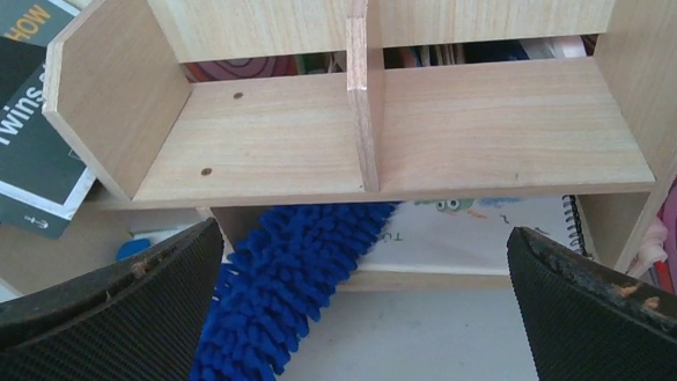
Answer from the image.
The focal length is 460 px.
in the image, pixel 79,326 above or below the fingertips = below
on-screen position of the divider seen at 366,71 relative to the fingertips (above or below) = above
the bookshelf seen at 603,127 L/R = right
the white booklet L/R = right
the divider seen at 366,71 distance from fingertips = 5.2 inches
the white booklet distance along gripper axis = 5.8 inches
